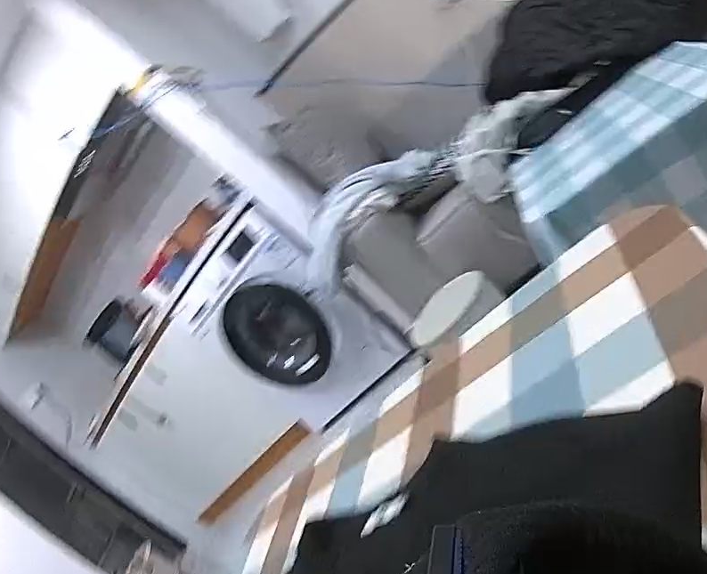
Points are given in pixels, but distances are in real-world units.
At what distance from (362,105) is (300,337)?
4.033ft

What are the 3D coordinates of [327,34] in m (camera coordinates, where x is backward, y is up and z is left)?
(-2.677, 1.348, 0.194)

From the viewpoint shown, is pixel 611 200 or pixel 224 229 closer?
pixel 611 200

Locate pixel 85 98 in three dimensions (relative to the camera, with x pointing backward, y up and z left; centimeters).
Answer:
(-244.7, 102.4, 139.5)

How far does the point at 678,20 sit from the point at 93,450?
415.5cm

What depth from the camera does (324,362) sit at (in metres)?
2.41

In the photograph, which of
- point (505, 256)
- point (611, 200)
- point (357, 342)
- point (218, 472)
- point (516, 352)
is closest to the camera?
point (516, 352)

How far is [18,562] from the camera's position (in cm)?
198.0

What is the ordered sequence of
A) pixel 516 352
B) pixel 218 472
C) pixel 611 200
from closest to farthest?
pixel 516 352
pixel 611 200
pixel 218 472

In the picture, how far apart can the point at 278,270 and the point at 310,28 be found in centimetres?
139.3

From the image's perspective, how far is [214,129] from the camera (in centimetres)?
219.0

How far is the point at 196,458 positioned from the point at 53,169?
1.97 meters

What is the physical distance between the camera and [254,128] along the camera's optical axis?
240.3cm

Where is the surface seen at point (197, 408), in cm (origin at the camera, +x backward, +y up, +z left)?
(-302.4, -65.6, 92.3)

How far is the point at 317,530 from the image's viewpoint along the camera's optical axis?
50.8cm

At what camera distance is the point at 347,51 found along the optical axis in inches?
105.70

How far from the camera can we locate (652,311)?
36.7cm

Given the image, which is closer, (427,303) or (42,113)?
(427,303)

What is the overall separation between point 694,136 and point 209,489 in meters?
3.34

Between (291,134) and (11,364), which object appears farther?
(11,364)

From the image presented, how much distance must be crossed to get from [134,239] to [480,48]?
236.8cm

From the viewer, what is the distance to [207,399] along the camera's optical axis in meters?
2.96

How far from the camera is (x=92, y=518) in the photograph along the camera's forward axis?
3.54m
